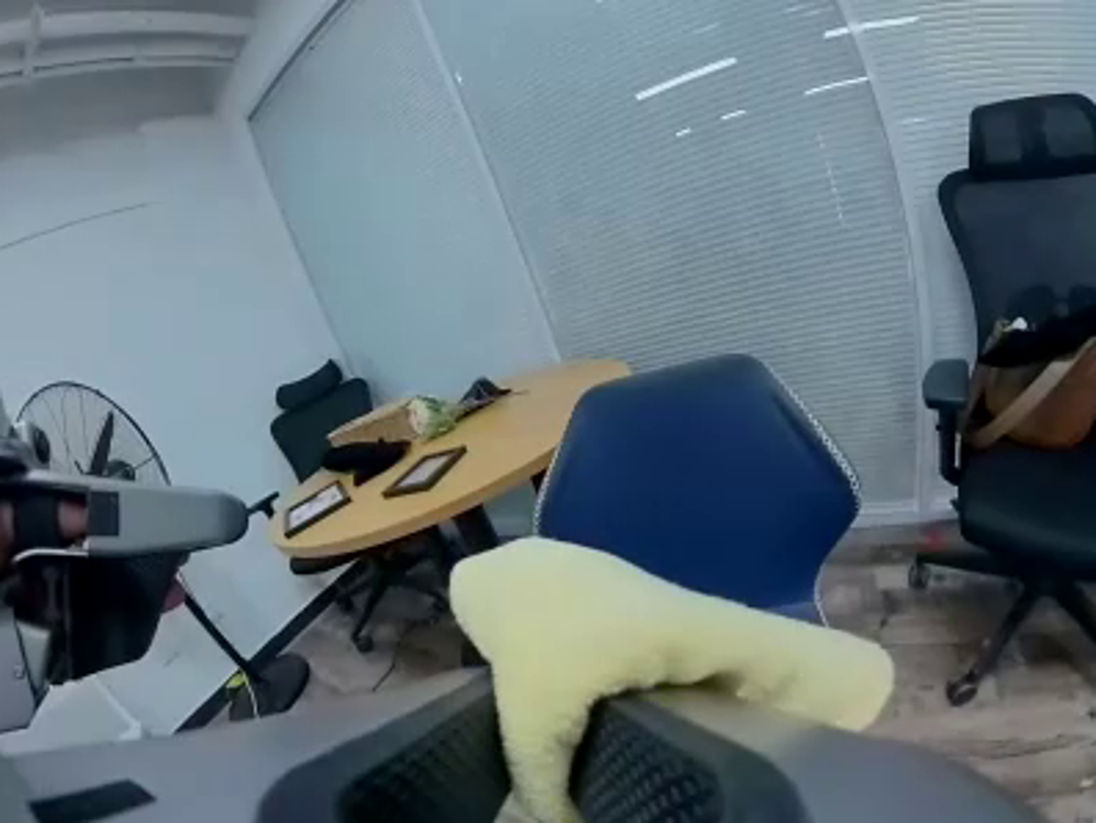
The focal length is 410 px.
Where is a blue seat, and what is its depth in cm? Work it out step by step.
Pixel: (699, 473)
Endpoints: (570, 423), (853, 517)
Span in the image = sqrt((853 - 570)^2 + (517 - 423)^2) = 298 px
Physical span ≈ 41.3 cm
Distance from the camera = focal length * physical span / span in the image = 410 * 41.3 / 298 = 56.8 cm
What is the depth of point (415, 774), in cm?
6.7
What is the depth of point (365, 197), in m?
1.373
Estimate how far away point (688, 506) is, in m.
0.573
